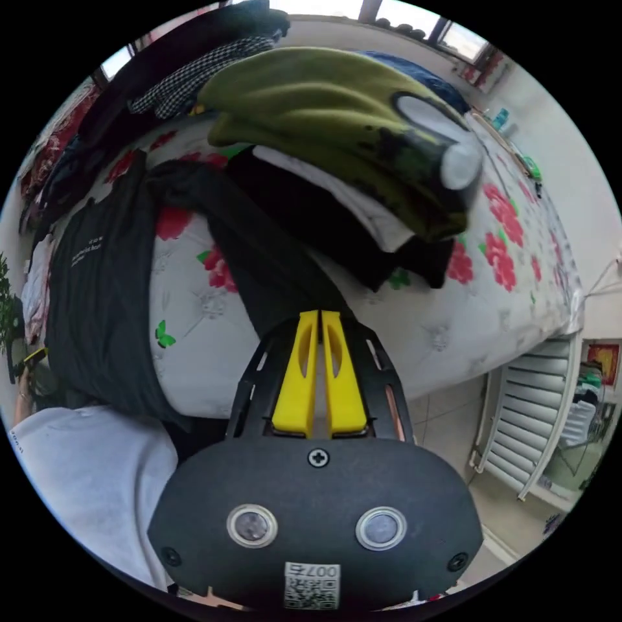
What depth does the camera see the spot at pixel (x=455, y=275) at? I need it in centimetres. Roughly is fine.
It's about 24 centimeters away.
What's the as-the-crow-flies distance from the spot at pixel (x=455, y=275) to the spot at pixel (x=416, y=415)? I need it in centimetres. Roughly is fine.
Approximately 125 centimeters.
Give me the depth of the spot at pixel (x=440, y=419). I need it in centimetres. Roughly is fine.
Its depth is about 108 centimeters.
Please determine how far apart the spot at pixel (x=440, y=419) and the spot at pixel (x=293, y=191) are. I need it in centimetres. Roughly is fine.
~166 centimeters
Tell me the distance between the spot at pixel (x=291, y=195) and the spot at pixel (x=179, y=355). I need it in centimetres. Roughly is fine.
The distance is about 25 centimeters.
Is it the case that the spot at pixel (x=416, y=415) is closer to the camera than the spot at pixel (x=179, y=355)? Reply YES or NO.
NO.
